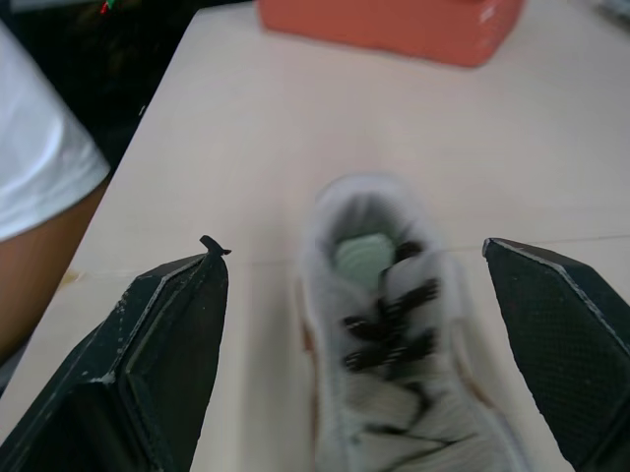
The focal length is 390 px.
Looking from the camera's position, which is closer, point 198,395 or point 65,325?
point 198,395

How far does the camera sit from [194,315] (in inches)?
2.91

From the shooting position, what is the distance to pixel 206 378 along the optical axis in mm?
78

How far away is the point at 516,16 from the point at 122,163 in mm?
349

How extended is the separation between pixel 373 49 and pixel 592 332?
1.130 ft

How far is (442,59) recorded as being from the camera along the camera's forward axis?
335mm

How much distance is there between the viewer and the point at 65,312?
20.0 cm

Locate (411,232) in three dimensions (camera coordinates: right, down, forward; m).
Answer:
(0.038, 0.000, 0.156)

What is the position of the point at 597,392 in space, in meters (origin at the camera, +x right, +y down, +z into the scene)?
(0.045, 0.026, 0.062)

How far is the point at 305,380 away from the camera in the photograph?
0.484 ft

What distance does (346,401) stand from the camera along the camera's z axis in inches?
4.74

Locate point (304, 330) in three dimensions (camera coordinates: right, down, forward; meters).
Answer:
(-0.005, 0.042, 0.163)

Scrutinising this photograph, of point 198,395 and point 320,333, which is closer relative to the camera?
point 198,395

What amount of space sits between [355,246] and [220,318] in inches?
3.35

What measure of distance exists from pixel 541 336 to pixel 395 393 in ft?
0.18

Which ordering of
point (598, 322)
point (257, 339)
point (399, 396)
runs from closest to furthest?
point (598, 322)
point (399, 396)
point (257, 339)

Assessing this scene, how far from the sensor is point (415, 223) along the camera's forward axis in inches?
6.17

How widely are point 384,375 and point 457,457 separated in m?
0.03

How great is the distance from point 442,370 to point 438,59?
0.974ft

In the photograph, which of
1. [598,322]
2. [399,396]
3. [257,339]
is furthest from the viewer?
[257,339]

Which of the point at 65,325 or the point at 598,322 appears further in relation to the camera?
the point at 65,325

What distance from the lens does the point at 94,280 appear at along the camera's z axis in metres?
0.21

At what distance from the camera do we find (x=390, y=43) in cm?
35.3
